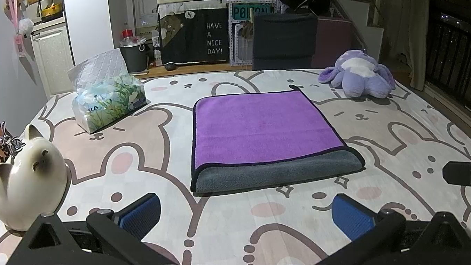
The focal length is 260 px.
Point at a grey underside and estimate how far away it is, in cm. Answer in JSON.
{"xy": [276, 172], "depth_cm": 40.5}
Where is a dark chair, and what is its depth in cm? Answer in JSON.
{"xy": [285, 41], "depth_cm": 137.1}
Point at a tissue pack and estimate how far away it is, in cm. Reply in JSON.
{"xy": [108, 96], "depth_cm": 52.0}
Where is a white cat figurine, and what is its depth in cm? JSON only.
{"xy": [28, 177], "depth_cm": 28.1}
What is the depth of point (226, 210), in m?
0.361
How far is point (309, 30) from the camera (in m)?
1.369
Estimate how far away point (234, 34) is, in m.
2.117
